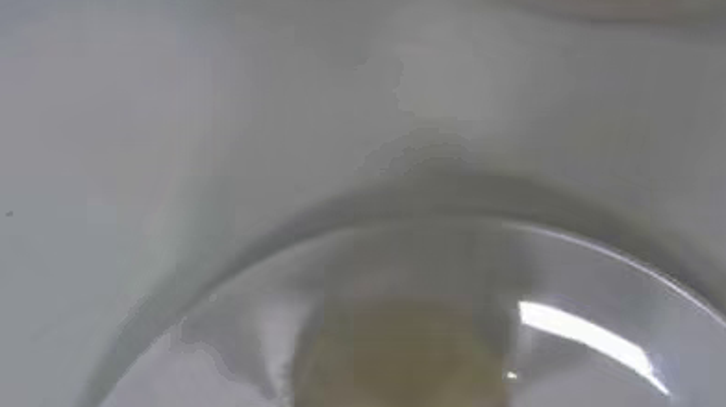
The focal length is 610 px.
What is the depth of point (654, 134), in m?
0.250
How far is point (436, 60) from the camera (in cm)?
25.2
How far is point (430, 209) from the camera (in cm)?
25.0
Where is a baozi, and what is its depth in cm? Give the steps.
Pixel: (400, 374)
Edge pixels: (289, 387), (508, 387)
Span in pixels = 508 - 289 = 219 px
True span ≈ 8.5 cm
Depth = focal length × true span / span in pixels = 610 × 8.5 / 219 = 23.7 cm
